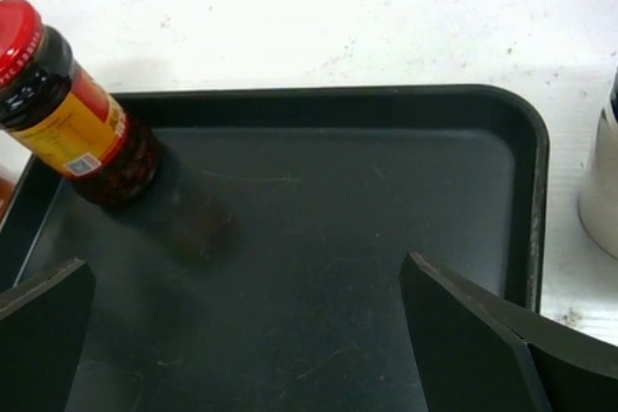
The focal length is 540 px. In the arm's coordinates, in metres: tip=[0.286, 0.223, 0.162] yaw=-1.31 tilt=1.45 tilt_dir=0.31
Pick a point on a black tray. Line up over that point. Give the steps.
Black tray: at (247, 389)
Where the gripper would land: (367, 383)
Gap right in the image ~ -0.063 m
Gap up in the image ~ 0.003 m
Image right, in the arm's axes = (cos(yaw), sin(yaw)) = (cos(-1.31), sin(-1.31)) = (0.258, -0.966)
Image up, in the arm's axes = (-sin(yaw), cos(yaw)) = (0.966, 0.258)
Move = gap right * image right + gap up * image up = -0.063 * (0.258, -0.966) + 0.003 * (0.966, 0.258) = (-0.013, 0.062) m
Goal = tip + move = (0.286, 0.223) + (-0.013, 0.062) = (0.273, 0.285) m
Distance to move = sqrt((-0.013)**2 + 0.062**2) = 0.063 m
Already lined up (within 0.02 m)? 0.063 >= 0.02, so no
